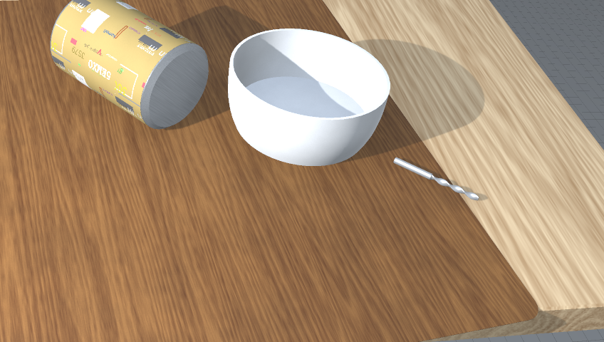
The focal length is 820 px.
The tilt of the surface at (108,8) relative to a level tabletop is 5 deg.
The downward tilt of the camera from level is 39 deg.
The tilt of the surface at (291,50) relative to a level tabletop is 85 deg.
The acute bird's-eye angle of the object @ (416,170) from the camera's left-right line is 29 deg.
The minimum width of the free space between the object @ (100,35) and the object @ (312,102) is 1.6 cm.
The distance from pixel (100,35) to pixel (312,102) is 18.5 cm.
